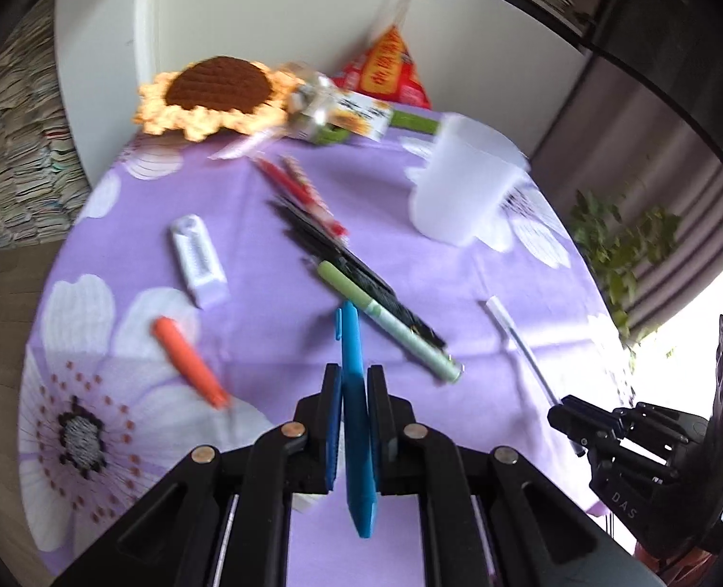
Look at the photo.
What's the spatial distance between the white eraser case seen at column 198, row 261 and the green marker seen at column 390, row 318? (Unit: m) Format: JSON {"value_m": 0.131}
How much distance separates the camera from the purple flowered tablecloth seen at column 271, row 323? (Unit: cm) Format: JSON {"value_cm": 17.3}
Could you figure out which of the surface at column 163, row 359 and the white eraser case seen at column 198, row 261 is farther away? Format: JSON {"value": "white eraser case seen at column 198, row 261"}
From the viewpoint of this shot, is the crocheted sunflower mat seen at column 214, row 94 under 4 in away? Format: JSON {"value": false}
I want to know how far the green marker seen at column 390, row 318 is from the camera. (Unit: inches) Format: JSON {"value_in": 7.2}
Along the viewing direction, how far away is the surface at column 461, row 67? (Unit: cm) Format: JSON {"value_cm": 51.2}
